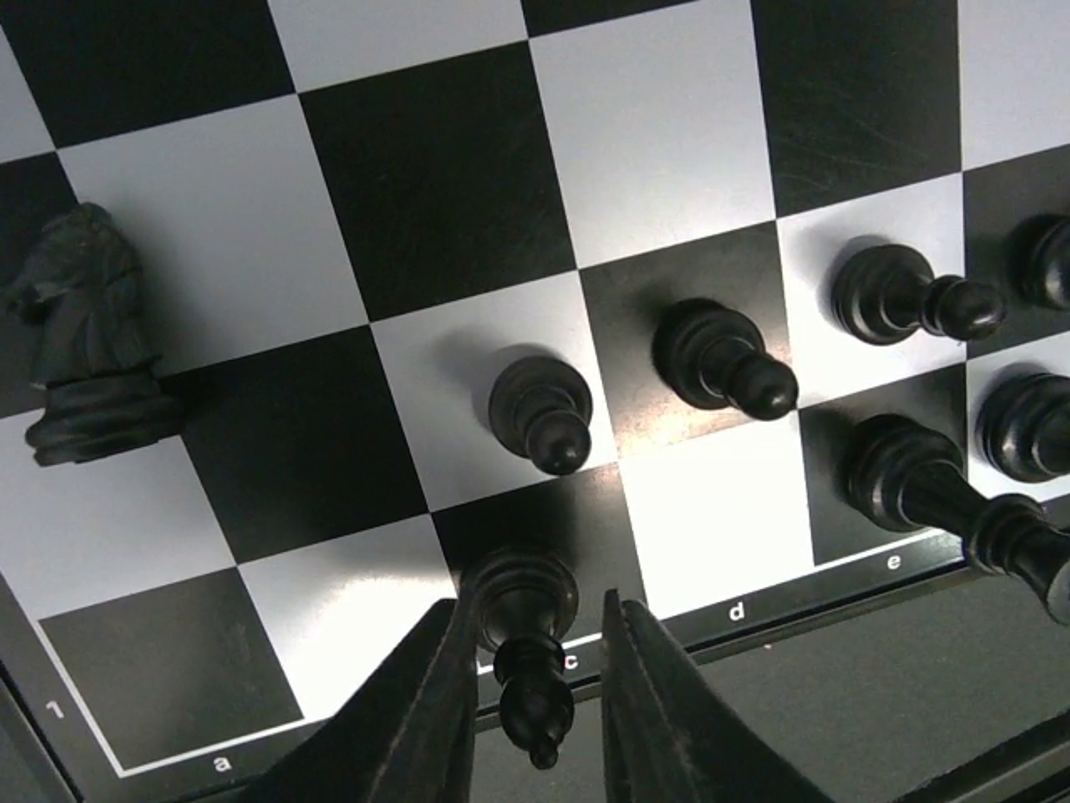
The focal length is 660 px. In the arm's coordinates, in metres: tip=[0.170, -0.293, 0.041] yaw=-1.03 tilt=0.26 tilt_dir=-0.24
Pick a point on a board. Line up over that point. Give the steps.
Board: pixel (380, 201)
Going straight down, the gripper lands at: (542, 632)
Error right in the picture ≈ -0.020 m
Error up in the picture ≈ 0.061 m
Picture right, in the arm's axes = (cos(yaw), sin(yaw)) = (cos(-1.03), sin(-1.03)) = (0.515, -0.857)
Picture up, in the arm's axes = (-sin(yaw), cos(yaw)) = (0.857, 0.515)
Move = error right × picture right + error up × picture up = -0.020 × (0.515, -0.857) + 0.061 × (0.857, 0.515) = (0.042, 0.049) m
Target = tip + move = (0.170, -0.293) + (0.042, 0.049) = (0.212, -0.244) m
Distance to move = √(0.042² + 0.049²) = 0.065 m
Lined up to begin with (within 0.02 m)? 0.065 ≥ 0.02, so no
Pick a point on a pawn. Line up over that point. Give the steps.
Pawn: pixel (890, 296)
Going straight down, the gripper lands at: (542, 632)
Error right in the picture ≈ 0.053 m
Error up in the picture ≈ 0.047 m
Picture right, in the arm's axes = (cos(yaw), sin(yaw)) = (cos(-1.03), sin(-1.03)) = (0.515, -0.857)
Picture up, in the arm's axes = (-sin(yaw), cos(yaw)) = (0.857, 0.515)
Move = error right × picture right + error up × picture up = 0.053 × (0.515, -0.857) + 0.047 × (0.857, 0.515) = (0.068, -0.021) m
Target = tip + move = (0.170, -0.293) + (0.068, -0.021) = (0.238, -0.314) m
Distance to move = √(0.068² + (-0.021)²) = 0.071 m
Lined up to begin with (within 0.02 m)? 0.071 ≥ 0.02, so no
